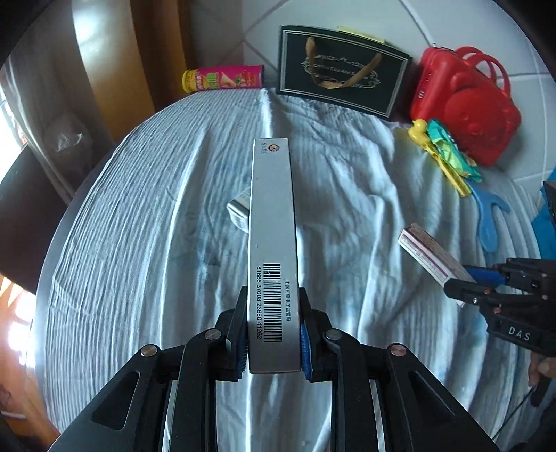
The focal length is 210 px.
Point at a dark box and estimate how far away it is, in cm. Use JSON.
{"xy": [389, 75], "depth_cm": 29.2}
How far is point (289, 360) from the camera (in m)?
0.08
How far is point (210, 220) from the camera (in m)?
0.24
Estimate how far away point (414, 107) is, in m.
0.34
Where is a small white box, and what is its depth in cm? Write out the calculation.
Location: (273, 294)
Opposite edges: (249, 256), (296, 255)
Size in the image = sqrt((296 - 249)**2 + (256 - 255)**2) = 47 px
True size ~ 2.2 cm
Depth = focal length * true size / size in the image = 210 * 2.2 / 47 = 9.8 cm
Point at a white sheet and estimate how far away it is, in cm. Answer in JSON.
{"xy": [153, 259], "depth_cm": 21.0}
